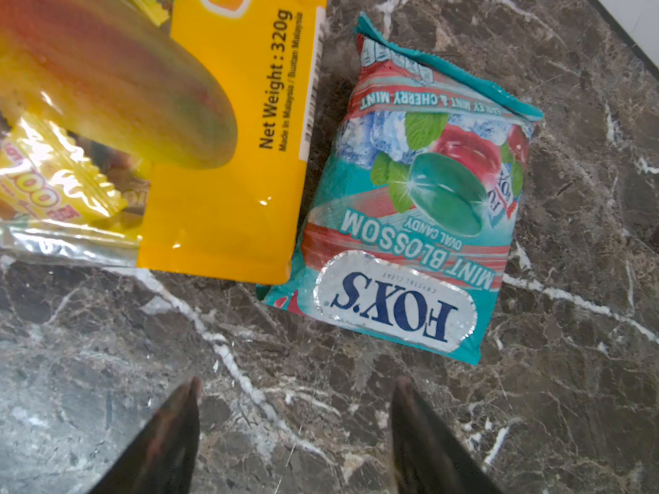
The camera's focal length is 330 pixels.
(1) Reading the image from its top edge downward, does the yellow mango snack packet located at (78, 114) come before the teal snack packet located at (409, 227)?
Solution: yes
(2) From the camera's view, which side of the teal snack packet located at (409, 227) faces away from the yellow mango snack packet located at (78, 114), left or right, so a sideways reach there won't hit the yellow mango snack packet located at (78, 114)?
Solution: right
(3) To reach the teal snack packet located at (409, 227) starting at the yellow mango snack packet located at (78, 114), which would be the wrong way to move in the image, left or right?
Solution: left
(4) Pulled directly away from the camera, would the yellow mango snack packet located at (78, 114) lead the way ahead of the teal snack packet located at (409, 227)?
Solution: no
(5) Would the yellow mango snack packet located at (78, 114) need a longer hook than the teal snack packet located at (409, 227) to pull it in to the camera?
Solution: no
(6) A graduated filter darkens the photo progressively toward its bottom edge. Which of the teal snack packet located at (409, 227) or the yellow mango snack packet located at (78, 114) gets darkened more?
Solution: the teal snack packet
